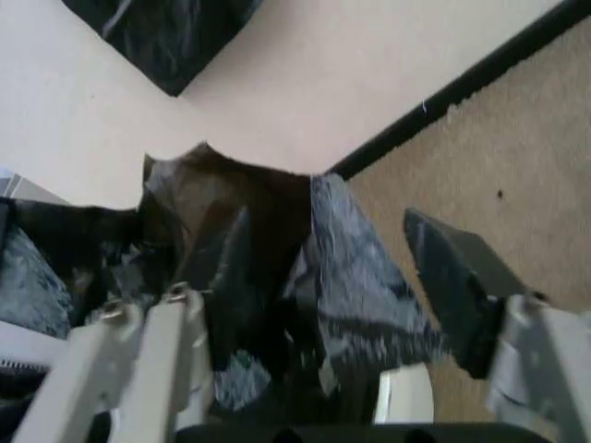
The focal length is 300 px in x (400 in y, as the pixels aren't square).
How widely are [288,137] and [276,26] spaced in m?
0.191

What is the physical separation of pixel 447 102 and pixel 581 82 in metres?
0.201

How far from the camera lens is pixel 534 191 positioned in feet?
1.591

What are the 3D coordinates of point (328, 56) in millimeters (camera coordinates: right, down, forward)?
(68, -228, 544)

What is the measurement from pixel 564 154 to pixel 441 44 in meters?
0.242

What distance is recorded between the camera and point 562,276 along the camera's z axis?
432mm

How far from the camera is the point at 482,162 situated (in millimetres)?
549

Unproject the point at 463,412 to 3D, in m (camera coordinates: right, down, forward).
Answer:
(0.266, 0.220, 0.453)

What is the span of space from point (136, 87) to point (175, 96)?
92mm

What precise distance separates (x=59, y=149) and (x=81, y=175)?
65 mm

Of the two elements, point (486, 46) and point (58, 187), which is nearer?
point (486, 46)

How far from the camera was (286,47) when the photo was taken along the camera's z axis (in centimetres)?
52.8

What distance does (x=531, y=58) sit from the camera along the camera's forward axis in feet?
1.779

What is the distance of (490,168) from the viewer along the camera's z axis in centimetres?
53.7

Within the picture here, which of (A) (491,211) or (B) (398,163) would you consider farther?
(B) (398,163)

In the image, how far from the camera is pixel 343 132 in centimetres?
66.3

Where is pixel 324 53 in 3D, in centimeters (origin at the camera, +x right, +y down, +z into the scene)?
(6.0, -23.2, 54.0)

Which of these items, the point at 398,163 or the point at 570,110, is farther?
the point at 398,163

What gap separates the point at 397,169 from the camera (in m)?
0.664

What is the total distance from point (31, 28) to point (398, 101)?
65.9 centimetres

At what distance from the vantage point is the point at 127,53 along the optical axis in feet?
1.569
